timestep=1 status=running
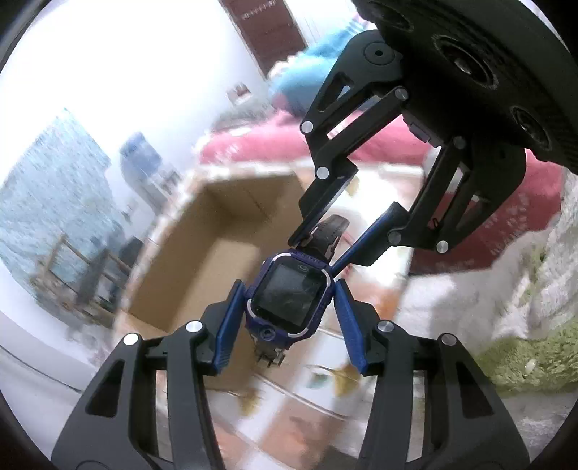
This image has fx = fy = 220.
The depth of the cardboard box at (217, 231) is 47.4 centimeters.
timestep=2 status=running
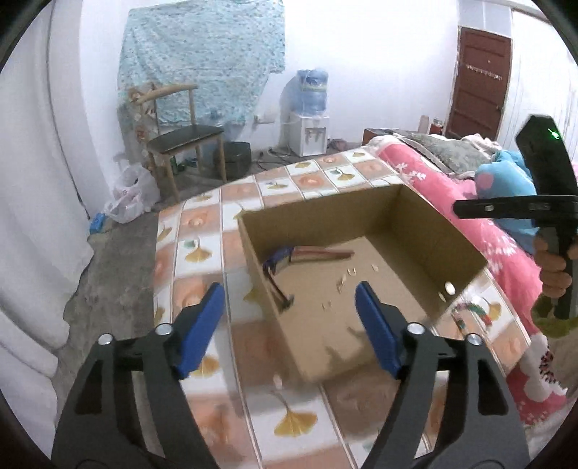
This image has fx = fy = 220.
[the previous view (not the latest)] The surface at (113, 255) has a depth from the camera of 141.4 centimeters.
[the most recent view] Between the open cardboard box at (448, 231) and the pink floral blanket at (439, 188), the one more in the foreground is the open cardboard box.
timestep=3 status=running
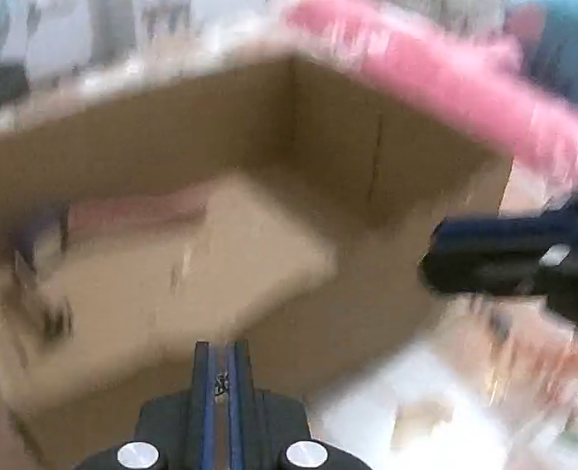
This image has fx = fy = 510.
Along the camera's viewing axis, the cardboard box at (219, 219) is 40.5 centimeters out.
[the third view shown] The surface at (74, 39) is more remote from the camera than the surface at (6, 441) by 151.7 centimeters.
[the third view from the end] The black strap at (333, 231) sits 14.6 centimeters from the camera.
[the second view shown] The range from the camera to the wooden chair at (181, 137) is 107.0 centimeters.
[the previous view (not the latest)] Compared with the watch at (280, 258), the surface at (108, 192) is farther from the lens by 75.4 centimeters.
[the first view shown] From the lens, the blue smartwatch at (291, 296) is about 11.2 centimeters away.
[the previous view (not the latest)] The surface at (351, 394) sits 21.2 centimeters from the camera.
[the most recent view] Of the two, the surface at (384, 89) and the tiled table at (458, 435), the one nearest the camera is the tiled table at (458, 435).
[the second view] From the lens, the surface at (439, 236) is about 31.2 centimeters away.
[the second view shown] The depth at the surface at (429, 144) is 66.2 centimeters.
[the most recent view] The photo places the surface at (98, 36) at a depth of 181.9 centimeters.
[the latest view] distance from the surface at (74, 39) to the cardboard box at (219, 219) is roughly 173.4 centimeters
